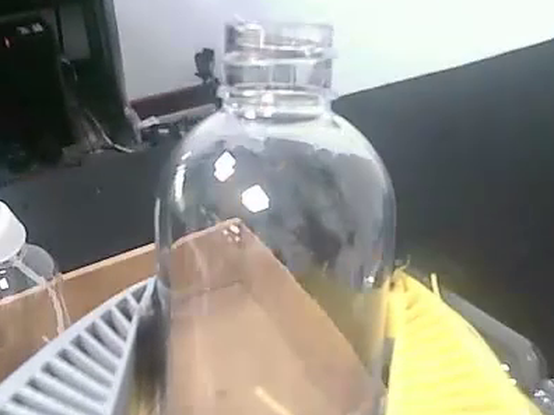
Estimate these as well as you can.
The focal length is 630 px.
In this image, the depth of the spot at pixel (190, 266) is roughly 10.8 cm.
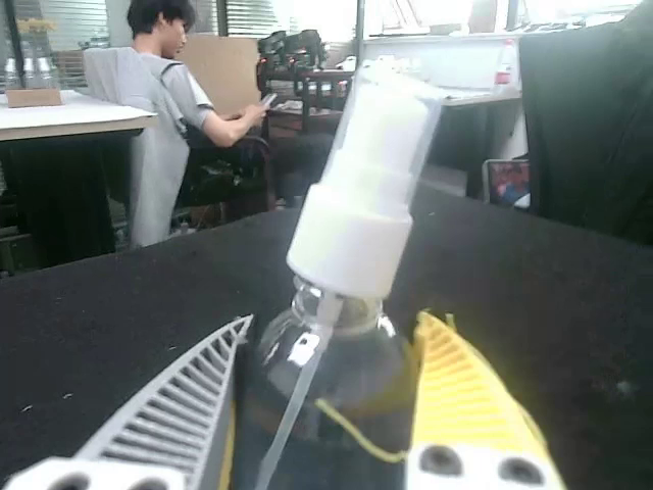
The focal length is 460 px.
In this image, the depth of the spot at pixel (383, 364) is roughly 10.5 cm.
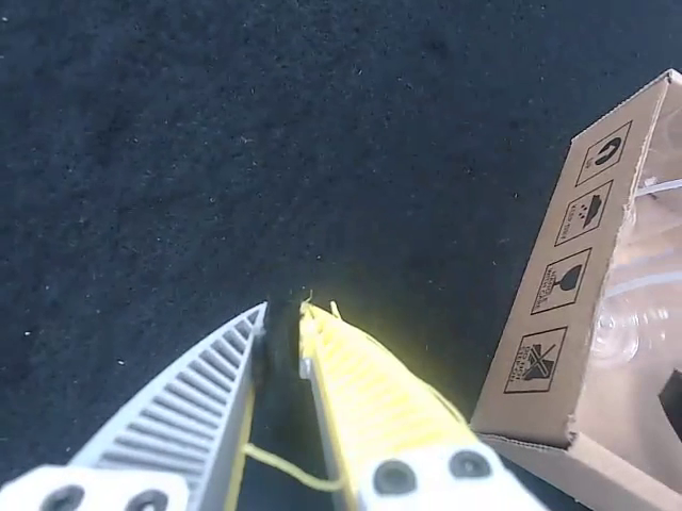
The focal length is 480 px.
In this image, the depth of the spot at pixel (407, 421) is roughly 9.0 cm.
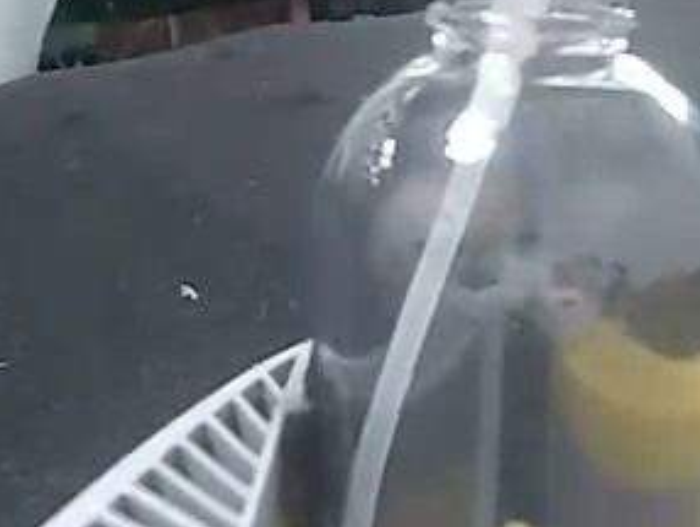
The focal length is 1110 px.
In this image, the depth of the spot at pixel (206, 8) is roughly 156.7 cm.
